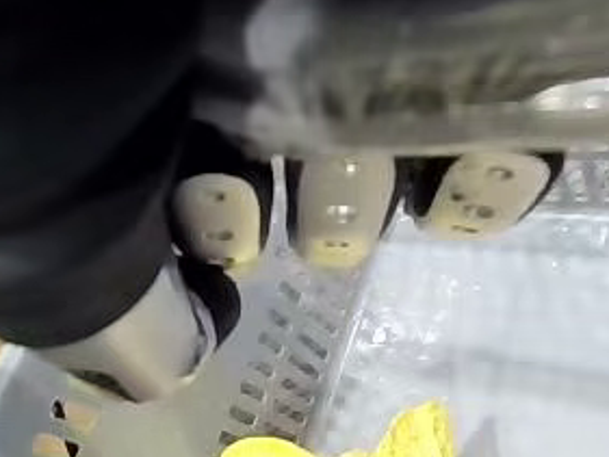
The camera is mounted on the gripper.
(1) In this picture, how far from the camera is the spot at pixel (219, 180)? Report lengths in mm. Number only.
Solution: 86
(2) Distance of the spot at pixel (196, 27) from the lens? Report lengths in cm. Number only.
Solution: 6.4
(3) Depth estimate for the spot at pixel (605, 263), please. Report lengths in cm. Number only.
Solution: 32.5
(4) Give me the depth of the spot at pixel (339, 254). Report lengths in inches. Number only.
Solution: 4.2
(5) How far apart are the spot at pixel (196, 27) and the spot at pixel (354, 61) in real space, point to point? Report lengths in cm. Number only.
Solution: 1.5
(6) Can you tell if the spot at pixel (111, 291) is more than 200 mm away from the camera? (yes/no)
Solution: No.
